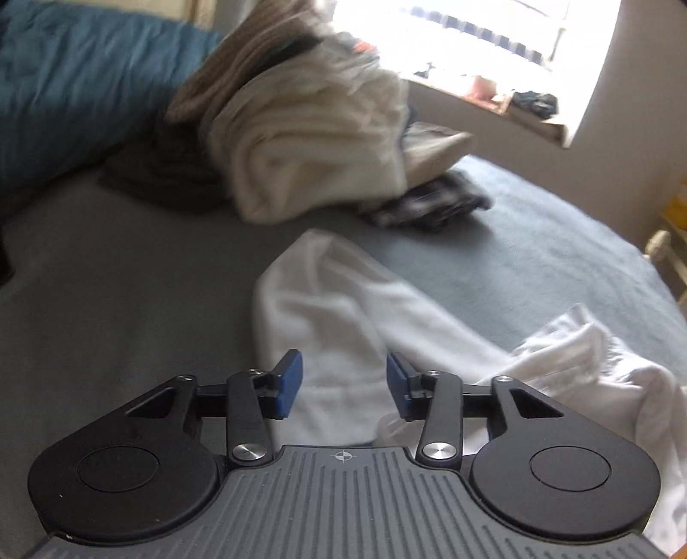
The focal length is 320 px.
Q1. Which has the lower depth value, the spot at pixel (138, 271) or the spot at pixel (469, 57)? Tell me briefly.
A1. The spot at pixel (138, 271), it seems.

Q2. Which has the lower depth value, the spot at pixel (74, 297) or the spot at pixel (522, 119)? Tell me briefly.
A2. The spot at pixel (74, 297), it seems.

Q3. Which has the lower depth value, the spot at pixel (585, 184) or the spot at pixel (174, 274)? Tell me briefly.
A3. The spot at pixel (174, 274), it seems.

Q4. Let me know the depth of the spot at pixel (365, 312). Tell me briefly.
A4. Close to 277 millimeters.

Q5. Report the point-to-point distance between the spot at pixel (74, 297) and the spot at pixel (522, 119). Answer in a sentence.
A5. The distance is about 1833 millimeters.

